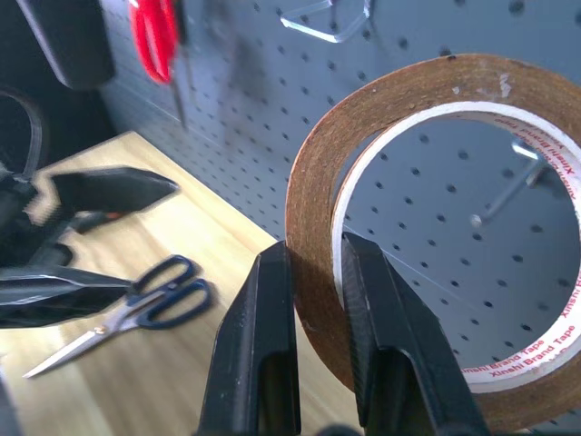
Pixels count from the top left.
How far is the spot at pixel (142, 392) from me, looking through this camera?
(1) 314 millimetres
(2) 615 millimetres
Answer:
1
Is the spot at pixel (229, 316) or is the spot at pixel (218, 36) the farther one from the camera?
(1) the spot at pixel (218, 36)
(2) the spot at pixel (229, 316)
Answer:
1
What's the depth of the spot at pixel (526, 99) in this frame?
(1) 194 millimetres
(2) 93 millimetres
Answer:
2
The spot at pixel (506, 172) — depth?
(1) 39 millimetres
(2) 188 millimetres
(3) 86 millimetres
Answer:
2
